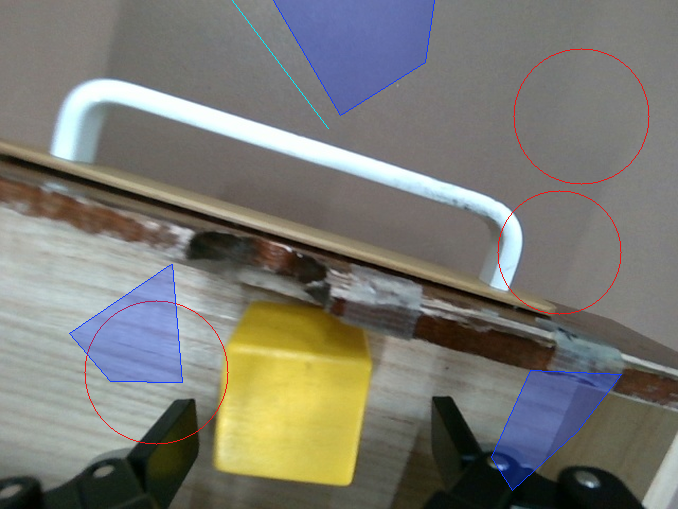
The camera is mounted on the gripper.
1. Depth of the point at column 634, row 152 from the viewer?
roughly 28.7 cm
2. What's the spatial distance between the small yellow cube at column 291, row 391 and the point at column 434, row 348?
roughly 7.7 cm
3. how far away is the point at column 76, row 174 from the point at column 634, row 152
roughly 33.4 cm
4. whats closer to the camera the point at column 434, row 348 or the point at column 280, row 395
the point at column 280, row 395
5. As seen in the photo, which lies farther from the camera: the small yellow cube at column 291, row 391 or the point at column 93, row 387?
the point at column 93, row 387
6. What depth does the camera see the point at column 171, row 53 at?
roughly 26.6 cm
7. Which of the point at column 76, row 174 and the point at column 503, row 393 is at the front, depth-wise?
the point at column 76, row 174
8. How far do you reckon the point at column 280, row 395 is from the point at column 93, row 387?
roughly 10.6 cm
